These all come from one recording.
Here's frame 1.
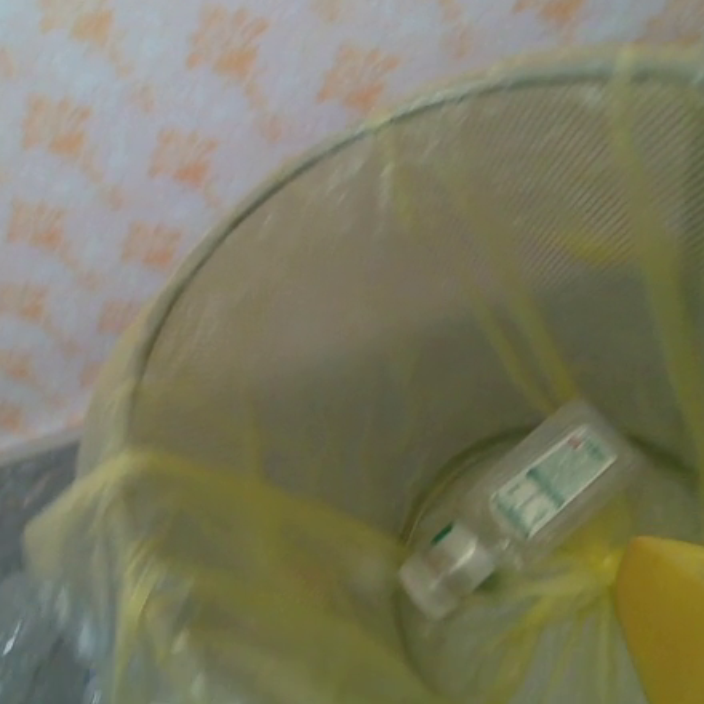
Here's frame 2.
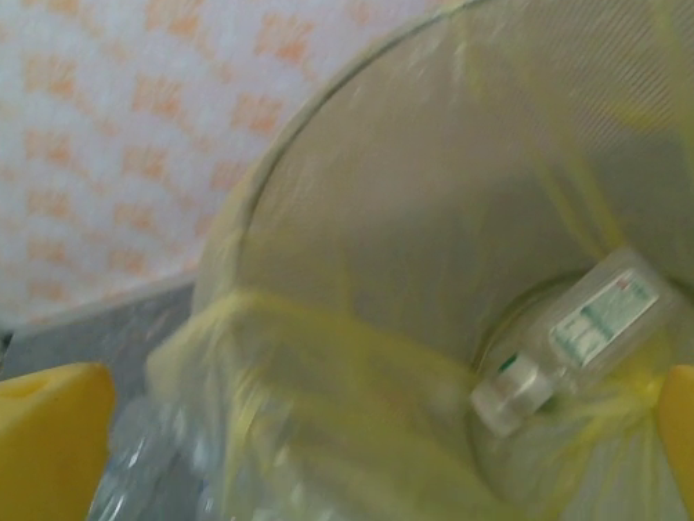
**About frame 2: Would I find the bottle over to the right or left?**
right

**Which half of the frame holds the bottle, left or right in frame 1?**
right

